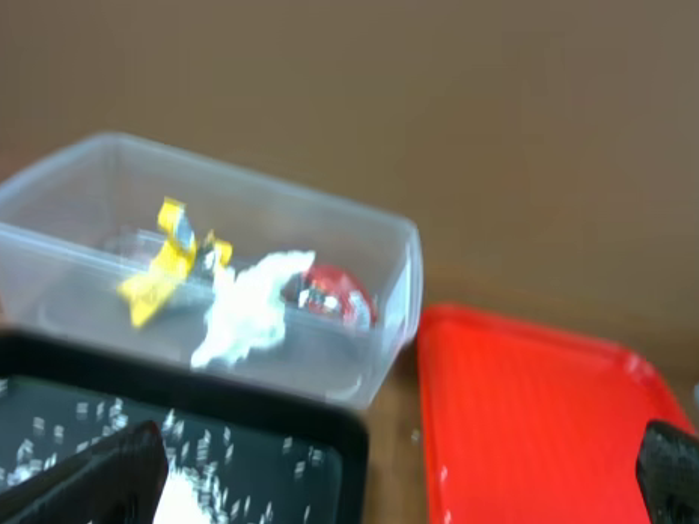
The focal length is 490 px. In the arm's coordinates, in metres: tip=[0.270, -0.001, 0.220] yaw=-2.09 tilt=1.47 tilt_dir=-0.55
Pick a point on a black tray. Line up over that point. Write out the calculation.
Black tray: pixel (286, 431)
Going straight down, the gripper lands: below the picture
Gap right in the picture ≈ -0.018 m
Gap up in the picture ≈ 0.179 m
Picture right, in the arm's axes = (cos(yaw), sin(yaw)) = (cos(-2.09), sin(-2.09)) = (-0.496, -0.868)
Picture up, in the arm's axes = (-sin(yaw), cos(yaw)) = (0.868, -0.496)
Move = gap right × picture right + gap up × picture up = -0.018 × (-0.496, -0.868) + 0.179 × (0.868, -0.496) = (0.164, -0.073) m
Target = tip + move = (0.270, -0.001) + (0.164, -0.073) = (0.434, -0.074) m
Length of the move = √(0.164² + (-0.073)²) = 0.180 m
Lined up already (within 0.02 m)? 0.180 ≥ 0.02, so no
